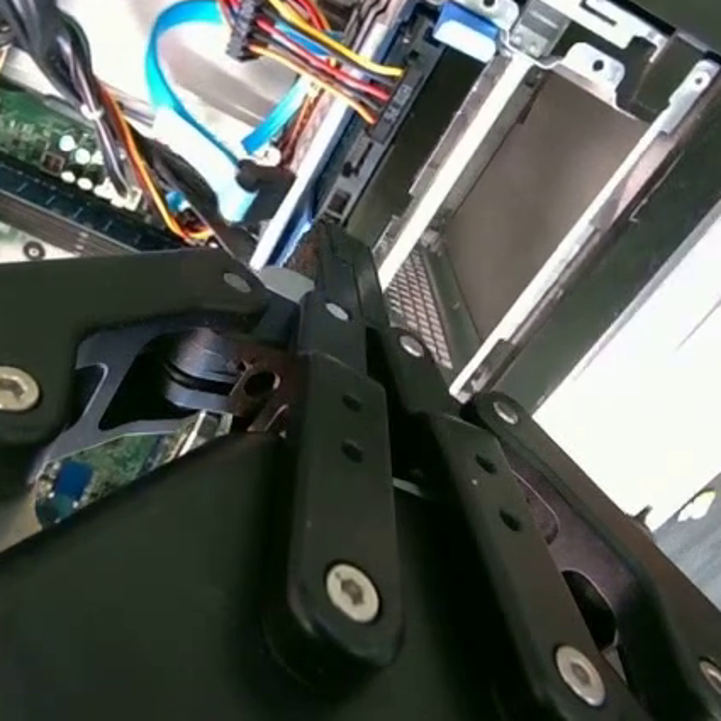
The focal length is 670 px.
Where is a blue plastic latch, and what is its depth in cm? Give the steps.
Location: (462, 29)
Opposite edges: (438, 17), (496, 46)
Size in the image = sqrt((496 - 438)^2 + (46 - 17)^2) = 65 px
Physical size: about 1.7 cm
Distance from the camera = focal length * physical size / size in the image = 670 * 1.7 / 65 = 17.5 cm
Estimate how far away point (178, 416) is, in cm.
11.0
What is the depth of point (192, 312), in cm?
10.3
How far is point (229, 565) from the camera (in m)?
0.069
